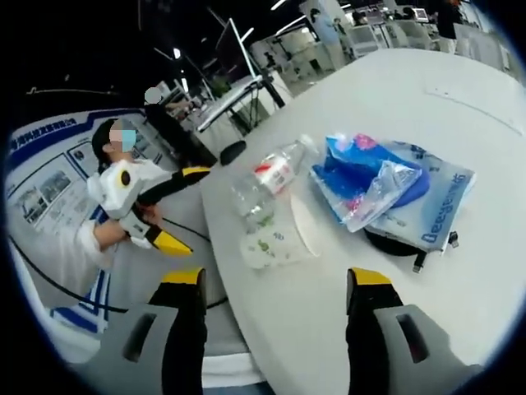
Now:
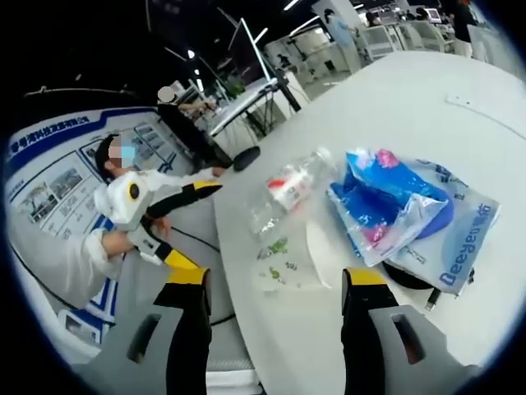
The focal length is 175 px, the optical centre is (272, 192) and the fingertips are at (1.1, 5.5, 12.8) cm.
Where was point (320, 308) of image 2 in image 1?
[311, 279]
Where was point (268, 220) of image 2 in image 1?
[255, 204]
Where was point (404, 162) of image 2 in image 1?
[381, 144]
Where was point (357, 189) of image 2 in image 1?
[338, 169]
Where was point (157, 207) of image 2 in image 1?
[147, 195]
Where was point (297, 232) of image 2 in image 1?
[283, 212]
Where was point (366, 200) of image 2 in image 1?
[346, 177]
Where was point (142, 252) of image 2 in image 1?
[132, 236]
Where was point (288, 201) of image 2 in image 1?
[274, 184]
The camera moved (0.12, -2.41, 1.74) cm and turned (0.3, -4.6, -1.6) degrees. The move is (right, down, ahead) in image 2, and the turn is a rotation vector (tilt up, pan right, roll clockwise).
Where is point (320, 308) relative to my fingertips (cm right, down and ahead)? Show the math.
Same point in image 1: (311, 279)
Lens distortion: too large to triangulate
Depth ≈ 15.4 cm
Right of the camera ≈ 5.3 cm
Down from the camera ≈ 12.5 cm
From the fingertips = (right, down, depth) - fingertips = (5.3, 12.5, 15.4) - (1.1, 5.5, 12.8) = (4.2, 7.0, 2.6) cm
Is that point where the fingertips would close? no
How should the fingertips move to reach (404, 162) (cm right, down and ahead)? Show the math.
Same point in image 1: (381, 144)
Lens distortion: too large to triangulate
Depth ≈ 17.1 cm
Right of the camera ≈ 16.8 cm
Down from the camera ≈ -3.8 cm
From the fingertips = (right, down, depth) - fingertips = (16.8, -3.8, 17.1) - (1.1, 5.5, 12.8) = (15.7, -9.3, 4.3) cm
Is that point where the fingertips would close? no
